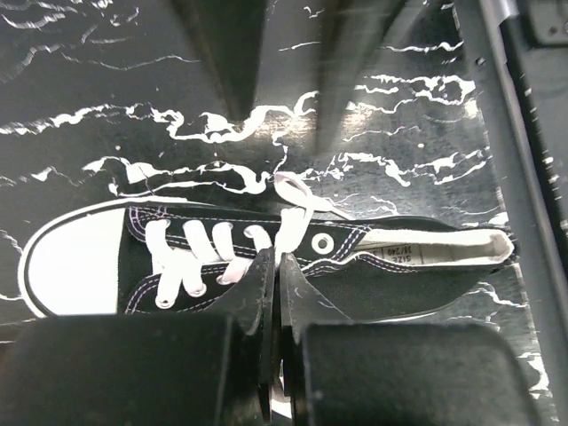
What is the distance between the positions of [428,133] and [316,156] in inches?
3.44

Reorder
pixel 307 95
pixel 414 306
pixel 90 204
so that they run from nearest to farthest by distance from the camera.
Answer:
pixel 414 306 < pixel 90 204 < pixel 307 95

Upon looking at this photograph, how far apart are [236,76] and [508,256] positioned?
0.147m

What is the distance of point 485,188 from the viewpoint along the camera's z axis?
252 mm

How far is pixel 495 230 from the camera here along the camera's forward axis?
0.167 meters

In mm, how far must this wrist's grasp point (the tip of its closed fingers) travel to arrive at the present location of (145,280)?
73

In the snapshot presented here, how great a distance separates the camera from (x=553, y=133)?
10.42 inches

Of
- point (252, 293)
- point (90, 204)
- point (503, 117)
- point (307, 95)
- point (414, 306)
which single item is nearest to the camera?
point (252, 293)

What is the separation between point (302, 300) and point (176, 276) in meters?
0.098

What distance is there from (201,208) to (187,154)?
0.065 meters

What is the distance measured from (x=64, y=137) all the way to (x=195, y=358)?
25.2 centimetres

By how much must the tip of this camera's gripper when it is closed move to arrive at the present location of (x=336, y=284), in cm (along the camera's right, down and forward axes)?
(3.0, 1.8, 3.8)

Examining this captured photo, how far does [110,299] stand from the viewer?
0.571 feet

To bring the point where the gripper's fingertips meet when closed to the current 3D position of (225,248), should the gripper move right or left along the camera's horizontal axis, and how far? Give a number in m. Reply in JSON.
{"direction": "left", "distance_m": 0.026}

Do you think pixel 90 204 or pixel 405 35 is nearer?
pixel 90 204

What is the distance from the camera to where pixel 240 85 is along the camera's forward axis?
0.373 feet

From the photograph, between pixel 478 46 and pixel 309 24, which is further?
pixel 478 46

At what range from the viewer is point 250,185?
23.6cm

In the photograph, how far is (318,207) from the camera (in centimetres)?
23.8

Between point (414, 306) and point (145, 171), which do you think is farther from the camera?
point (145, 171)

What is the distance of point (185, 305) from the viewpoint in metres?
0.180

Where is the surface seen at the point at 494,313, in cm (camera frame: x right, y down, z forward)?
(14.4, 6.7, 23.5)

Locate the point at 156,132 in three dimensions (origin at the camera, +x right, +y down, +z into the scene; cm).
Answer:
(-8.9, -5.7, 23.7)

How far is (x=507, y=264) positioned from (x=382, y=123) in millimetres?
132

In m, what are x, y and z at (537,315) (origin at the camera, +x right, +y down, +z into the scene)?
(0.177, 0.070, 0.240)

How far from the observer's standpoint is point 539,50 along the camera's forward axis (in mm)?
277

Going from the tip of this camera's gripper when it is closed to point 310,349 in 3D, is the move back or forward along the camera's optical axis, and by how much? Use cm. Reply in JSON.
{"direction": "back", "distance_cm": 11.6}
